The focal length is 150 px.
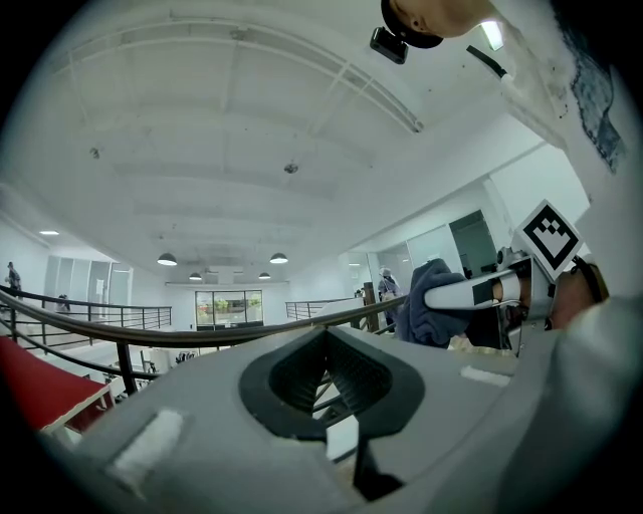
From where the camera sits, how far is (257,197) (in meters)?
3.508

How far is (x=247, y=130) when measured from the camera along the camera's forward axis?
5.960 ft

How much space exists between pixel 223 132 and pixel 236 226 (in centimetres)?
304.1

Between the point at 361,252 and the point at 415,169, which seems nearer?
the point at 415,169

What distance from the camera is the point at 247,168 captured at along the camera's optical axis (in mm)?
2652

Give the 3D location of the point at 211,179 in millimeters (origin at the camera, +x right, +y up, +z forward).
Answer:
(-2377, 1535, 2563)

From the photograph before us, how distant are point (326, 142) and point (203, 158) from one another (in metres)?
2.306

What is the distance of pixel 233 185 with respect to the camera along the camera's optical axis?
2951 mm

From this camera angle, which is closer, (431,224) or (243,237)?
(431,224)

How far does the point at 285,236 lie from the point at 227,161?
3.343m

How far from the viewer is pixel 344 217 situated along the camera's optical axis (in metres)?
3.642

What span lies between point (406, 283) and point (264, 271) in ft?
21.213

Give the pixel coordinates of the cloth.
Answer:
(420,326)

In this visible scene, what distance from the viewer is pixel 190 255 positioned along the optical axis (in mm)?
5315

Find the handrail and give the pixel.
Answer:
[151,338]

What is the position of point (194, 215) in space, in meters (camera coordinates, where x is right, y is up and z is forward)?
(-3.618, 1.027, 3.385)

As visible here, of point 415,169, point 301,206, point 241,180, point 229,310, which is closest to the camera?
point 415,169

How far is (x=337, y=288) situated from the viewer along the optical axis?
4.333 meters

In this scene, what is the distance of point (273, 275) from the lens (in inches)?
303.94
